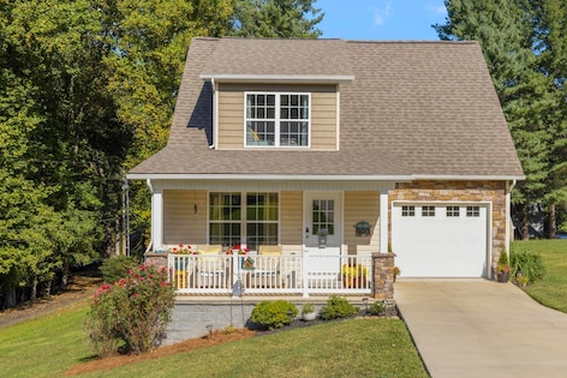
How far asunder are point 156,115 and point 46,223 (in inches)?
272

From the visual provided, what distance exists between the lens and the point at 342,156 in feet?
46.2

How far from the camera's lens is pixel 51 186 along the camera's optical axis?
2388cm

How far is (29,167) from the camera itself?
22.7 m

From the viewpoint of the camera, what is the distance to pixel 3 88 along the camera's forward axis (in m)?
21.9

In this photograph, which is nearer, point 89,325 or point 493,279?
point 89,325

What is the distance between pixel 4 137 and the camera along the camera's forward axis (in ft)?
69.6

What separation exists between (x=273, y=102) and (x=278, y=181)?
2.98 m

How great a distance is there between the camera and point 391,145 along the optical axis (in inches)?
607

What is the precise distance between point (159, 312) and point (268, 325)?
219 centimetres

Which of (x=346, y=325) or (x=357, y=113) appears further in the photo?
(x=357, y=113)

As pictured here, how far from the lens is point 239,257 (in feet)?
39.4

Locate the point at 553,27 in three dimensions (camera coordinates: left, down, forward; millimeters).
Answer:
(-15295, -9202, 30329)

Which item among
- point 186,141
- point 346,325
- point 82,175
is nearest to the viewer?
point 346,325

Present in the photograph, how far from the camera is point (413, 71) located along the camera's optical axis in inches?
692

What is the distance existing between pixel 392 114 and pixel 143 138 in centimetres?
1394

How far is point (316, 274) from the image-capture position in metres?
12.5

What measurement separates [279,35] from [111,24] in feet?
36.7

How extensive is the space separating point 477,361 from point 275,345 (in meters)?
3.70

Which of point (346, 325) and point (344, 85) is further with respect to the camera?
point (344, 85)

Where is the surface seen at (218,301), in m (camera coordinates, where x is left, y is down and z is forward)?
(1.35, 2.35, 11.72)

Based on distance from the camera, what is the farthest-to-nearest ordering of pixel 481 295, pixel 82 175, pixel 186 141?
pixel 82 175 → pixel 186 141 → pixel 481 295

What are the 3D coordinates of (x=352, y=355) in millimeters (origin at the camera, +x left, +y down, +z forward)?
(-1062, 2556, 8484)
